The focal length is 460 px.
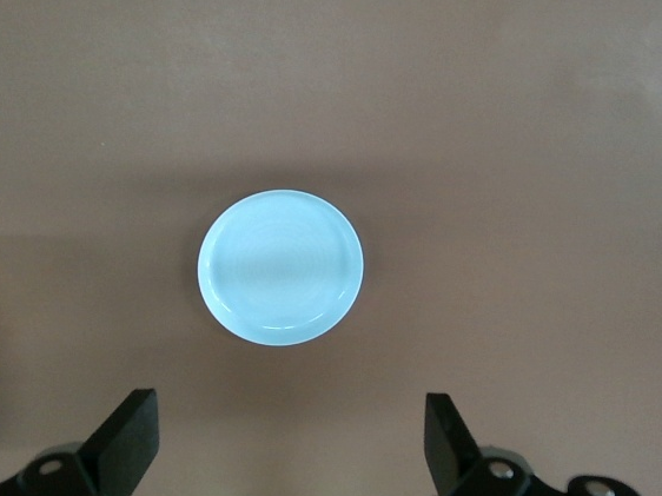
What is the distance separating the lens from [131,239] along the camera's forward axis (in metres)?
0.49

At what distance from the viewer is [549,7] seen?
49.7 centimetres

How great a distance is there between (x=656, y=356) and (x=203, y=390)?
2.092 feet

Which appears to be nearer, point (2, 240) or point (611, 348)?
point (2, 240)

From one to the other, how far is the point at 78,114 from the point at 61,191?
8.1cm

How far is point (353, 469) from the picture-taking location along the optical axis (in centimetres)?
62.8

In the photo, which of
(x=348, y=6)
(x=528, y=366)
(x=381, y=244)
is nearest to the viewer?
(x=348, y=6)

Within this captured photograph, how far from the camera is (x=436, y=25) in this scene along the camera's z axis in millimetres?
481

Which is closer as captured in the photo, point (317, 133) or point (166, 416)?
point (317, 133)

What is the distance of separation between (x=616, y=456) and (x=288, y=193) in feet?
2.14

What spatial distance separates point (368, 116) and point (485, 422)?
1.482 feet

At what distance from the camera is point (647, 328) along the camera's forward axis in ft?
2.12

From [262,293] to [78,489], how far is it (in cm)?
42.8

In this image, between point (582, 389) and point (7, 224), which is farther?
point (582, 389)

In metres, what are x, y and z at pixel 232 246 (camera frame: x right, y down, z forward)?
(-0.110, -0.001, 0.508)

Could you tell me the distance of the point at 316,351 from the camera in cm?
56.7

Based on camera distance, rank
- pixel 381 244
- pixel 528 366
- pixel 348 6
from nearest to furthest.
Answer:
pixel 348 6
pixel 381 244
pixel 528 366

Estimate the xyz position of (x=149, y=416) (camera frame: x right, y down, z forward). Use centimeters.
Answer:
(-5.8, 5.4, 14.6)

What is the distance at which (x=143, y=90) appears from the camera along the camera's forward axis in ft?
1.48

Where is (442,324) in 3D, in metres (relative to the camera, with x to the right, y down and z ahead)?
(0.142, 0.098, 0.587)

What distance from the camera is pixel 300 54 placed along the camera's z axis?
0.47 m

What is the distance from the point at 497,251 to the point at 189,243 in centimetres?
37.2

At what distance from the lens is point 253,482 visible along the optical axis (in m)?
0.61
